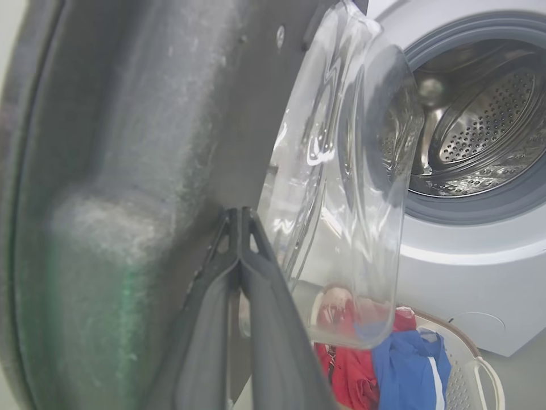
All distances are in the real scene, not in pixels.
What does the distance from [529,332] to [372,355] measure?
1.231ft

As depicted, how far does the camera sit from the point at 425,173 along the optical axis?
0.885 metres

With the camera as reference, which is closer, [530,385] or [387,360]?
[387,360]

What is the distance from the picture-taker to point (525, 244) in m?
0.520

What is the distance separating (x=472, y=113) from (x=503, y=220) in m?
0.396

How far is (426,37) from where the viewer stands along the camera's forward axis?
40.8 cm

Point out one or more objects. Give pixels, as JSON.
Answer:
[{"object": "door", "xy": [128, 143]}]

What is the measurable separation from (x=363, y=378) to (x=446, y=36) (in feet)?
1.787

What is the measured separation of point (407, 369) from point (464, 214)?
0.970 feet

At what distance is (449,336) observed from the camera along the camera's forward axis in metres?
0.565

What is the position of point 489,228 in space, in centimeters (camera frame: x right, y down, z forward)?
(39.4, 4.2, 52.8)

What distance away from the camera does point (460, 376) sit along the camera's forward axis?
1.749 feet

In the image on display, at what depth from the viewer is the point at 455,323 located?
650mm

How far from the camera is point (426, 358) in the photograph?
516 mm

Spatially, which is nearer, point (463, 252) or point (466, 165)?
point (463, 252)

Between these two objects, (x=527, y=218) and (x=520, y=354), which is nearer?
(x=527, y=218)

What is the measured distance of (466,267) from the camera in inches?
22.14

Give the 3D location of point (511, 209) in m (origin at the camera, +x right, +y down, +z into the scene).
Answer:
(0.413, 0.007, 0.500)
